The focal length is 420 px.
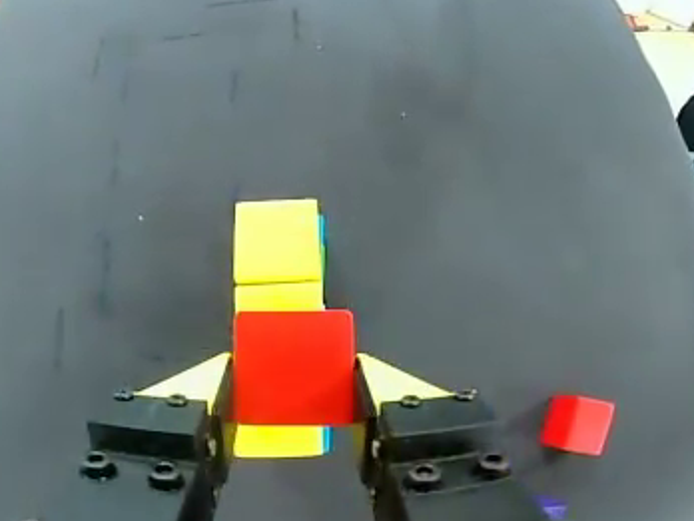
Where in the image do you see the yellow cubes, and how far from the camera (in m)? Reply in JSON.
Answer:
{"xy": [274, 244], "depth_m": 0.147}

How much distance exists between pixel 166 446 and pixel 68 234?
22.4cm

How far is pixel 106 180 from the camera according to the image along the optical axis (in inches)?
9.47

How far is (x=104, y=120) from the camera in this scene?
0.25m

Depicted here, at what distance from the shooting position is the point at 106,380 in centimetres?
21.2

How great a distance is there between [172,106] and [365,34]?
0.15 meters

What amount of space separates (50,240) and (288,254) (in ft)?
0.63

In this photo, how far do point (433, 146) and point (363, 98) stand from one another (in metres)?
0.06

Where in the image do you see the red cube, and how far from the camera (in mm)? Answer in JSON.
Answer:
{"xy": [294, 364], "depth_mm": 105}

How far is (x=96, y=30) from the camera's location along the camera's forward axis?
27.0 centimetres

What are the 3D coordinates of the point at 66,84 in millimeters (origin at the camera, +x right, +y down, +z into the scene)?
(-220, -134, 256)

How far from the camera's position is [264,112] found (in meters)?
0.26

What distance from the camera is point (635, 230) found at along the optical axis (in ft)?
0.84

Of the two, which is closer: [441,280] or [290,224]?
[290,224]

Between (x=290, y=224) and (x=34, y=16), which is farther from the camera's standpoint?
(x=34, y=16)

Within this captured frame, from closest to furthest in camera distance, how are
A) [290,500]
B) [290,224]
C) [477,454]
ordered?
[477,454]
[290,224]
[290,500]

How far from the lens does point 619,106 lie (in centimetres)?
28.2

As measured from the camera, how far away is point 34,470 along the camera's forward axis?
19.1cm

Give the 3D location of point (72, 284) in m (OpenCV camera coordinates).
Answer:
(-0.170, 0.020, 0.223)
